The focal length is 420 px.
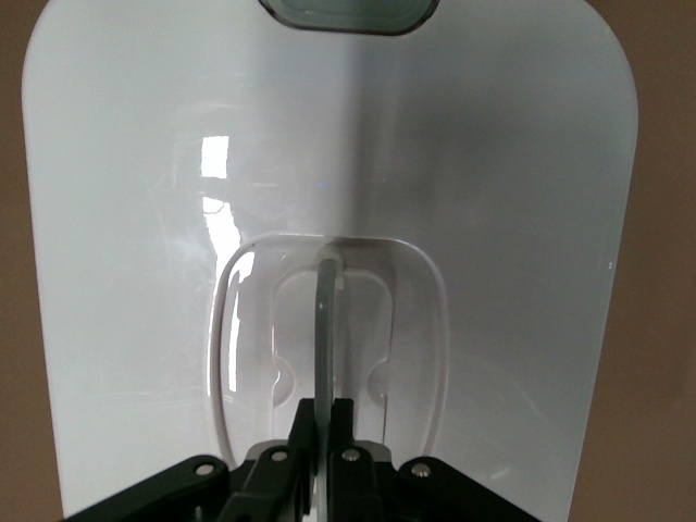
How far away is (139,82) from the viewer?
0.564ft

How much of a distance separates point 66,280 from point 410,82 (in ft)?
0.582

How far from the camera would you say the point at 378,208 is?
193 millimetres

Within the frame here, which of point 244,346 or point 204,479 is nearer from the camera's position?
point 204,479

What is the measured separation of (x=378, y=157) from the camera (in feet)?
0.608

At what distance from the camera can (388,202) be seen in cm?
19.2

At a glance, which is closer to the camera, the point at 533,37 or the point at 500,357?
the point at 533,37

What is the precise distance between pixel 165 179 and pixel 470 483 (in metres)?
0.167

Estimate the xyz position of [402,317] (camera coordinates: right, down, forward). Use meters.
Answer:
(0.025, 0.025, 0.206)

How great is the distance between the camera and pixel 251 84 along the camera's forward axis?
0.570 feet

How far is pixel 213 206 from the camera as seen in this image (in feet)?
0.628

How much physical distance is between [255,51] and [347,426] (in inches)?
5.85

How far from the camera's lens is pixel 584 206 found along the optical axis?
0.642 feet

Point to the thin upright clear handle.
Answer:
(327, 317)

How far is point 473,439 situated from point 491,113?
6.42 inches

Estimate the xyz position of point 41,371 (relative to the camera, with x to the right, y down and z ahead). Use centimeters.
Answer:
(-16.3, 5.6, 22.0)

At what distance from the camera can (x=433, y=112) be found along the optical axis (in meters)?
0.180

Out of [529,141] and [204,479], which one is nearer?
[204,479]
